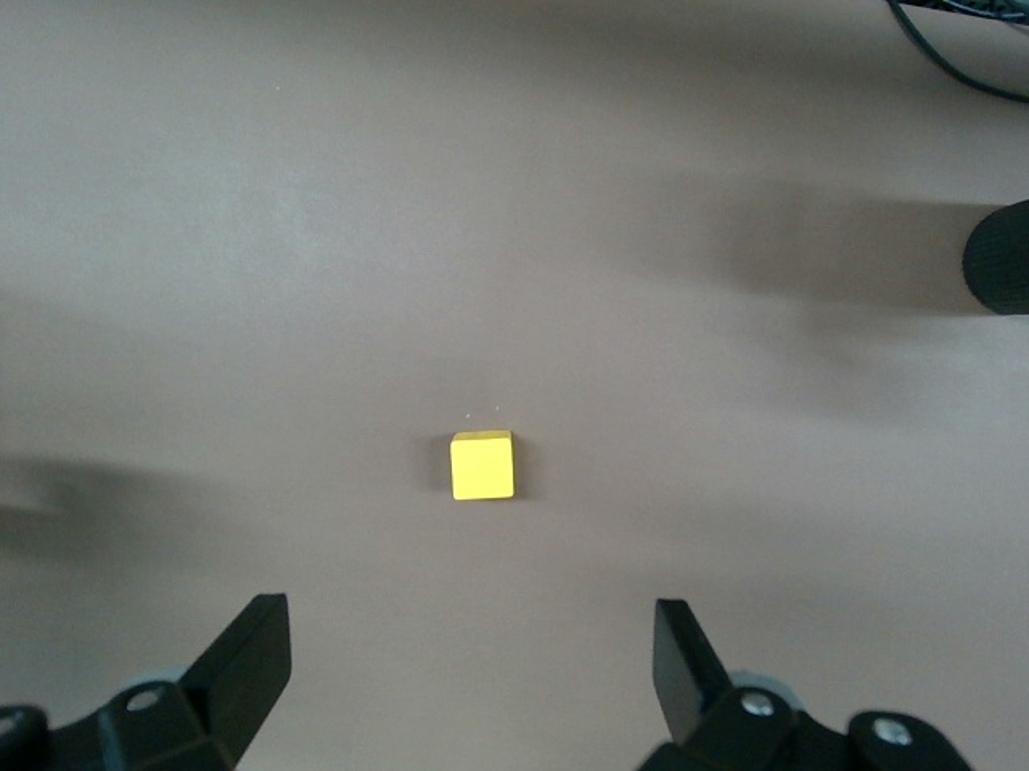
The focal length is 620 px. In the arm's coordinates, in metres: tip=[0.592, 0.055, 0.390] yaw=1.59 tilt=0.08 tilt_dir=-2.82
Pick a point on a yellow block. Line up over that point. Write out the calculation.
Yellow block: at (479, 453)
Spot straight below the gripper: (511, 442)
Offset right in the image ~ -0.026 m
Offset up in the image ~ -0.007 m
Image right, in the arm's axes = (cos(yaw), sin(yaw)) = (cos(1.59), sin(1.59)) = (-0.019, 1.000)
Image up, in the arm's axes = (-sin(yaw), cos(yaw)) = (-1.000, -0.019)
Move = offset right * image right + offset up * image up = -0.026 * (-0.019, 1.000) + (-0.007) * (-1.000, -0.019) = (0.007, -0.026) m
Goal = tip + move = (0.592, 0.055) + (0.007, -0.026) = (0.599, 0.029) m
Length of the move = sqrt(0.007**2 + (-0.026)**2) = 0.027 m
Lined up before the move (within 0.02 m)? 0.027 >= 0.02, so no
